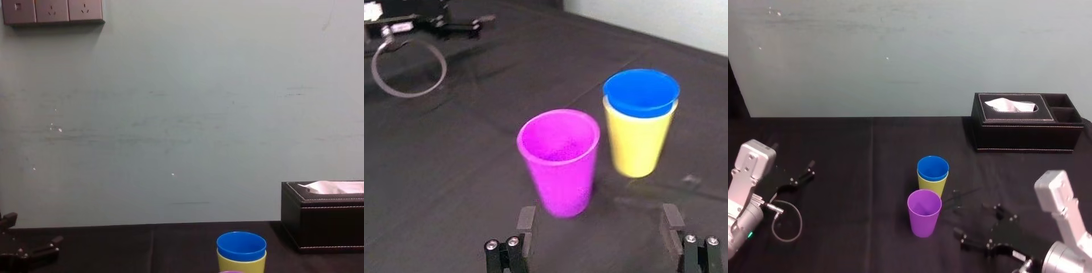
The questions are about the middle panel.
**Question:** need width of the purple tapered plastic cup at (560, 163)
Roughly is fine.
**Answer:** Around 2 in.

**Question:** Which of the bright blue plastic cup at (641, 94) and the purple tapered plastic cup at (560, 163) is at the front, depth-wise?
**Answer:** The purple tapered plastic cup.

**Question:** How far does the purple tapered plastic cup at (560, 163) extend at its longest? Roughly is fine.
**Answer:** Around 4 in.

